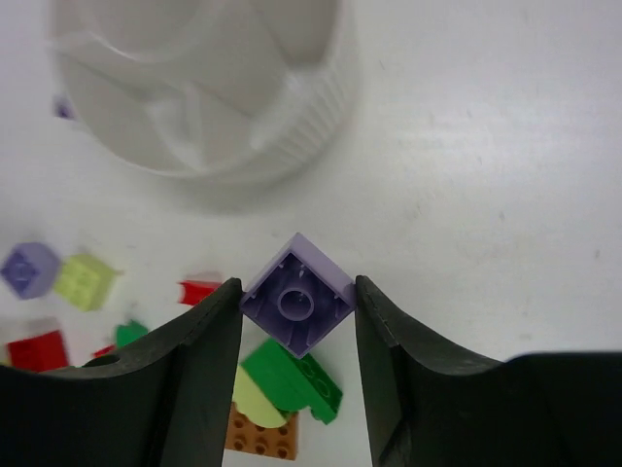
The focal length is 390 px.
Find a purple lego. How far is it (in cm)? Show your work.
Pixel: (301, 296)
Opposite edges: (269, 333), (332, 262)
Size in the image = sqrt((332 - 269)^2 + (333 - 262)^2) = 95 px
Physical size: about 3.4 cm
Depth = focal length * physical size / size in the image = 390 * 3.4 / 95 = 14.0 cm
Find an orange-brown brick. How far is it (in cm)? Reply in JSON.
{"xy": [249, 438], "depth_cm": 26.8}
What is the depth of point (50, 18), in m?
0.189
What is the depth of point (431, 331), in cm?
9.2
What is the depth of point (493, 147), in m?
0.234
